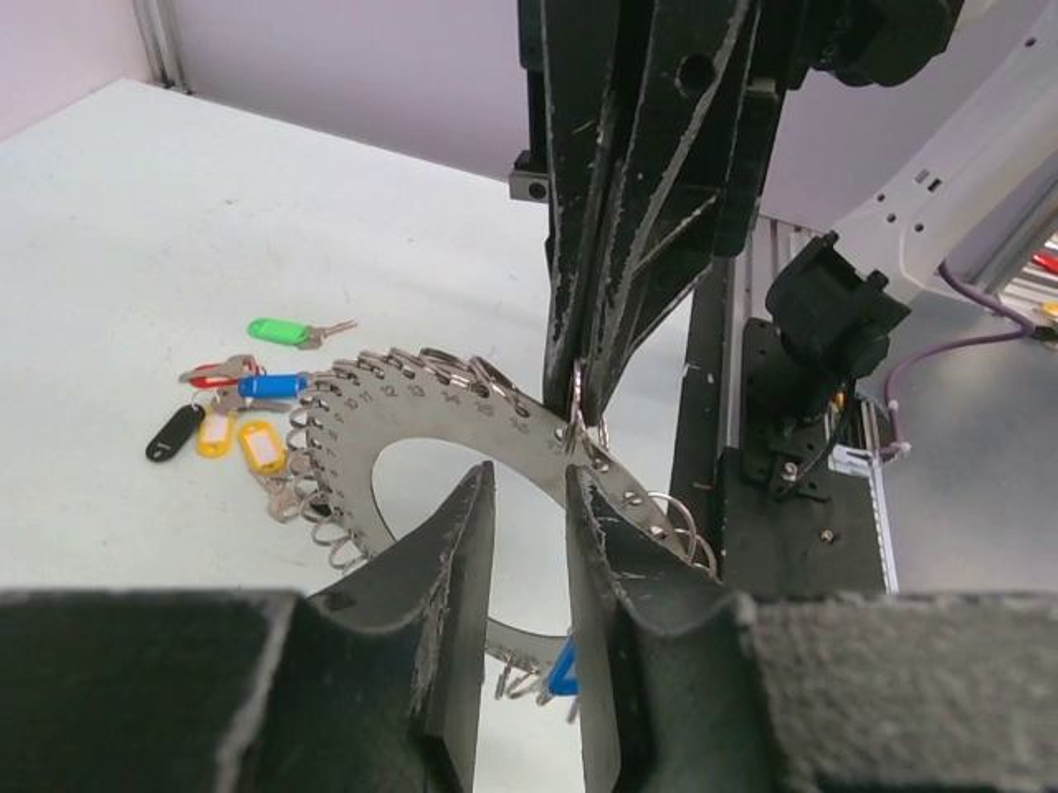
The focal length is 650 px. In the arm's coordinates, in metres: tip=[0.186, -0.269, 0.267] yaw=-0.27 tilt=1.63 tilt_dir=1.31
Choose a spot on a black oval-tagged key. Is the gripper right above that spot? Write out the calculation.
Black oval-tagged key: pixel (177, 430)
Where the gripper would land: (460, 769)
Offset right in the image ≈ -0.209 m
Offset up in the image ≈ 0.197 m
Image right, in the arm's axes = (cos(yaw), sin(yaw)) = (cos(-0.27), sin(-0.27)) = (0.964, -0.267)
Image up, in the arm's axes = (-sin(yaw), cos(yaw)) = (0.267, 0.964)
Move = offset right * image right + offset up * image up = -0.209 * (0.964, -0.267) + 0.197 * (0.267, 0.964) = (-0.149, 0.246) m
New position = tip + move = (0.186, -0.269) + (-0.149, 0.246) = (0.037, -0.023) m
Length of the move = sqrt((-0.149)^2 + 0.246^2) = 0.288 m
Lined up (within 0.02 m)? 0.288 >= 0.02, so no
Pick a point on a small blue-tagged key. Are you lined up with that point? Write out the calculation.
Small blue-tagged key: pixel (258, 387)
Where the gripper would land: (460, 769)
Offset right in the image ≈ -0.166 m
Offset up in the image ≈ 0.240 m
Image right, in the arm's axes = (cos(yaw), sin(yaw)) = (cos(-0.27), sin(-0.27)) = (0.964, -0.267)
Image up, in the arm's axes = (-sin(yaw), cos(yaw)) = (0.267, 0.964)
Move = offset right * image right + offset up * image up = -0.166 * (0.964, -0.267) + 0.240 * (0.267, 0.964) = (-0.096, 0.276) m
New position = tip + move = (0.186, -0.269) + (-0.096, 0.276) = (0.090, 0.007) m
Length of the move = sqrt((-0.096)^2 + 0.276^2) = 0.292 m
Lined up (within 0.02 m)? 0.292 >= 0.02, so no
